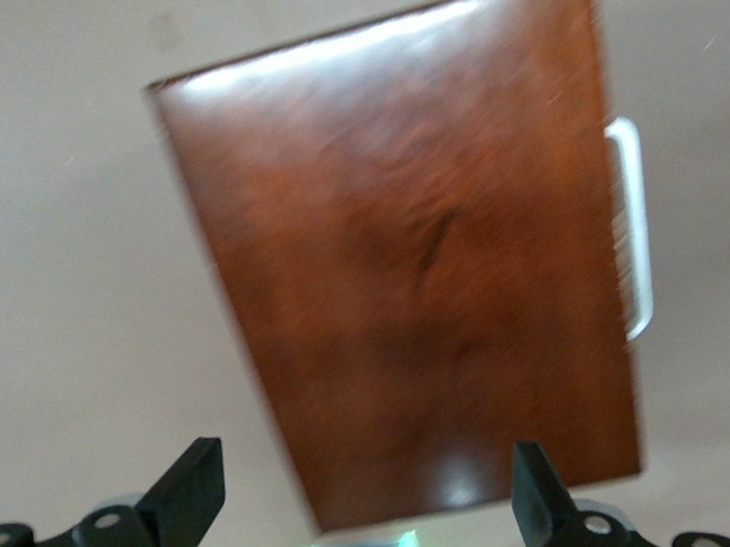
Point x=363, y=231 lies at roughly 30.9 centimeters from the camera.
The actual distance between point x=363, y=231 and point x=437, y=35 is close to 11.8 centimeters.
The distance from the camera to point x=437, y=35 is 27.3 centimeters.
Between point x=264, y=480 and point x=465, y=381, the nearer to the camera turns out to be point x=465, y=381.
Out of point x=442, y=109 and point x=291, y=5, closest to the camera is point x=442, y=109.
